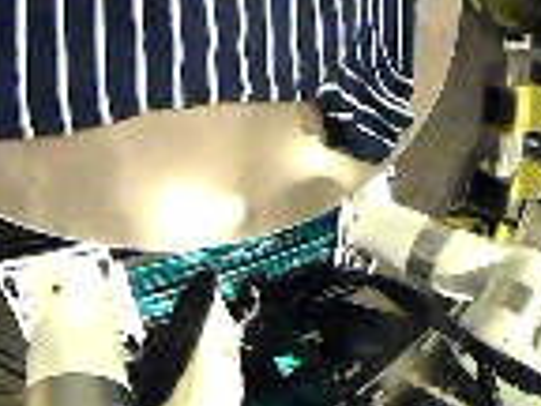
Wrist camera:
| more distant of pixel [159, 69] / pixel [347, 186] | Pixel [347, 186] |
| distance pixel [347, 186] to pixel [159, 73] | 254mm |
| pixel [73, 54] or pixel [159, 73] nearer camera | Pixel [73, 54] |
| far object pixel [167, 46] vs pixel [65, 249] | Pixel [65, 249] |
| pixel [159, 69] ↔ pixel [167, 46] distance | 18mm |
| depth reading for pixel [238, 122] | 237mm |
| 3D distance between pixel [73, 54] and pixel [65, 249] | 195mm |
